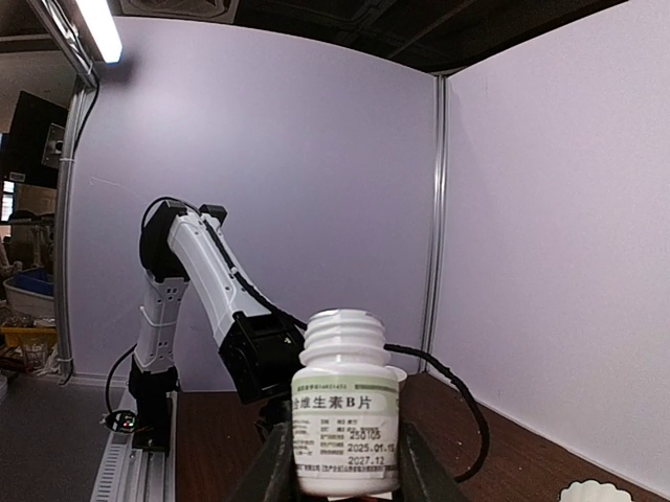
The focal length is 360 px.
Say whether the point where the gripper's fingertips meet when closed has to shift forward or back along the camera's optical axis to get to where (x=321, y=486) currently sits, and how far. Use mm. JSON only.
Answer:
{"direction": "back", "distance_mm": 20}

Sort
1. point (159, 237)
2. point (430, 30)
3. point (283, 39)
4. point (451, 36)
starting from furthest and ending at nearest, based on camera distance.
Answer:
point (451, 36)
point (430, 30)
point (283, 39)
point (159, 237)

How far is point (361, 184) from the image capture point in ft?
3.12

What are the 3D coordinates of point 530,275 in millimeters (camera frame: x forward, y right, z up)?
(740, 439, -62)

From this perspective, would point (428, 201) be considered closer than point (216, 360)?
No

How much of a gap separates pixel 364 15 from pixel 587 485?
340.0 cm

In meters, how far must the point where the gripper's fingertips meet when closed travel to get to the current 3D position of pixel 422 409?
0.77

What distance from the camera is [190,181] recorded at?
77.4 cm

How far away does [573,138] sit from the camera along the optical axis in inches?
24.82

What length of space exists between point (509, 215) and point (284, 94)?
2.111 feet

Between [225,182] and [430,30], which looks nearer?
[225,182]

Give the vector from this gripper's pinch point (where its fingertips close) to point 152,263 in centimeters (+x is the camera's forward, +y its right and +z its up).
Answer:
(35.5, -26.2, 3.5)

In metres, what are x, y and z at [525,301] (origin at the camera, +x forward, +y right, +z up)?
(0.748, 0.432, -0.124)

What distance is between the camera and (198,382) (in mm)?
814

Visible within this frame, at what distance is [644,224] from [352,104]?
2.513ft

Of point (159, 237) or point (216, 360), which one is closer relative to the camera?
point (159, 237)

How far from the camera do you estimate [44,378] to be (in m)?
0.61

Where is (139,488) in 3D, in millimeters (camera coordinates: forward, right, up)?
(386, -298, -358)

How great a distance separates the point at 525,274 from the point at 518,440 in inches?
14.90

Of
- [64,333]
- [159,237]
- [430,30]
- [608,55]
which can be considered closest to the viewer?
[159,237]

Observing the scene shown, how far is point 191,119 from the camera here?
2.492 ft

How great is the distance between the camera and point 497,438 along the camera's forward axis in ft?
2.02

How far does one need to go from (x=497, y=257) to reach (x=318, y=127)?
0.57m

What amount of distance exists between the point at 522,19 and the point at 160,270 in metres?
3.19

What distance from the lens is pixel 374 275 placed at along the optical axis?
990 mm

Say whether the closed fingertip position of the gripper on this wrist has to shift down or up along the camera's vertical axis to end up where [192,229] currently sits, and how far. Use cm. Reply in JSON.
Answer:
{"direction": "up", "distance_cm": 7.8}

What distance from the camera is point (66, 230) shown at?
0.66 metres
